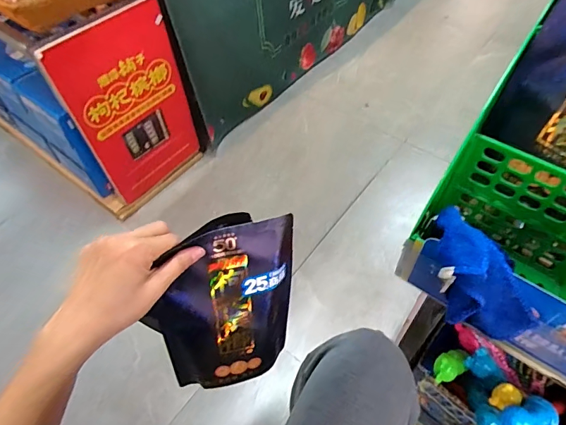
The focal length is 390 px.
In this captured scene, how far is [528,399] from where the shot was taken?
58.9 cm

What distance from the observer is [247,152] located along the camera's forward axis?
4.294 feet

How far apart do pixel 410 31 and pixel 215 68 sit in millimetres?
1075

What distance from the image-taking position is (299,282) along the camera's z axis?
105.1 centimetres

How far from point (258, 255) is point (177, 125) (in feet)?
2.74

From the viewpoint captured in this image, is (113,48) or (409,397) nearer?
(409,397)

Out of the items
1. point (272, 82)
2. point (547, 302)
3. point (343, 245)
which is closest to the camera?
point (547, 302)

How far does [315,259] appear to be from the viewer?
110.1 centimetres

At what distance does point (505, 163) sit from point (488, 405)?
0.42 metres

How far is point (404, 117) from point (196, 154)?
2.490ft

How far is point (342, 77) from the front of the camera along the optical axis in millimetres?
1541

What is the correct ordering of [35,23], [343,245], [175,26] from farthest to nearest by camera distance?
[343,245]
[175,26]
[35,23]

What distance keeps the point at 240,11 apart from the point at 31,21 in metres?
0.54

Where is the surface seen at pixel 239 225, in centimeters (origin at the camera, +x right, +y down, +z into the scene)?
(-4.4, 1.3, 40.1)

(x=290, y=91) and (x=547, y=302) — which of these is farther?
(x=290, y=91)

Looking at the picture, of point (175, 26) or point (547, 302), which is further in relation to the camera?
point (175, 26)

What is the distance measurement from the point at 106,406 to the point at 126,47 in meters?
0.80

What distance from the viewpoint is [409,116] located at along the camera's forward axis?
1428 mm

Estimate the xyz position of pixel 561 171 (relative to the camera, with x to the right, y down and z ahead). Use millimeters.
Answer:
(257, -38, 354)

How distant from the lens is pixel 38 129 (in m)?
1.07

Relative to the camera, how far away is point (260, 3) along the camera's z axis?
1.18 meters

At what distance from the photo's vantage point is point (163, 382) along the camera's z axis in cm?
90.3

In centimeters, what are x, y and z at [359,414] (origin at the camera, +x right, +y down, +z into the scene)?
(8.1, 21.4, 42.0)
